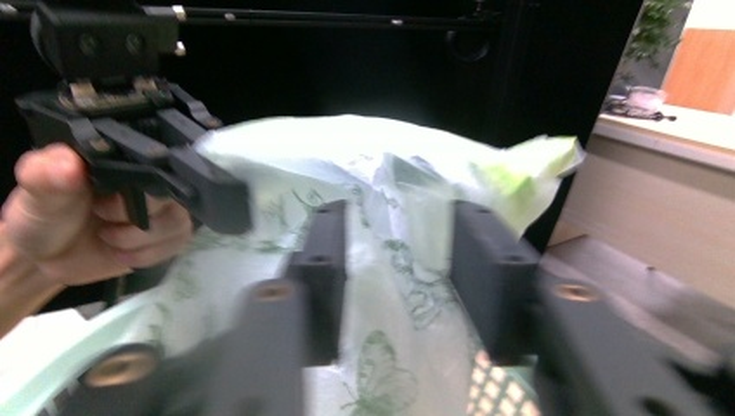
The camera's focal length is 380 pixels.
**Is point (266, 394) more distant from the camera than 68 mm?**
No.

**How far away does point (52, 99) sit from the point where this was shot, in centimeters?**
Point (52, 99) sits about 17 cm away.

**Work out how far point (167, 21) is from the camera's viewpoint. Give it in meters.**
Around 0.18 m.

